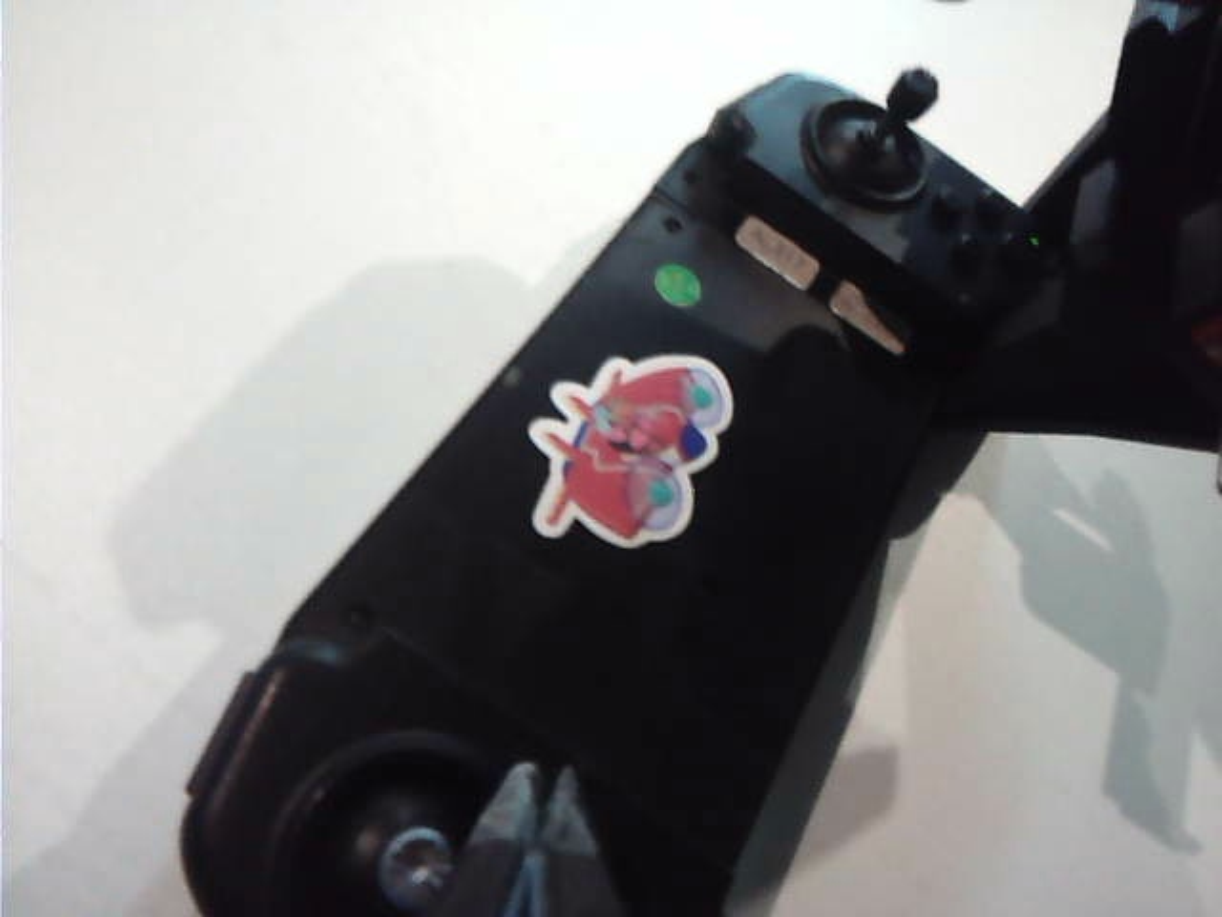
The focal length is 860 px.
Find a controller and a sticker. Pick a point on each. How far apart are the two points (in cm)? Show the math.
Controller: at (604, 591), depth ~ 15.5 cm
Sticker: at (638, 430), depth ~ 17.1 cm
Difference across the image ~ 3.0 cm
Depth difference = 17.1 - 15.5 = 1.6 cm
Total distance = sqrt(difference across the image**2 + depth difference**2) = sqrt(3.0**2 + 1.6**2) = 3.4 cm
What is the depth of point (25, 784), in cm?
14.1
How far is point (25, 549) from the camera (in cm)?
15.3
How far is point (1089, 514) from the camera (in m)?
0.243
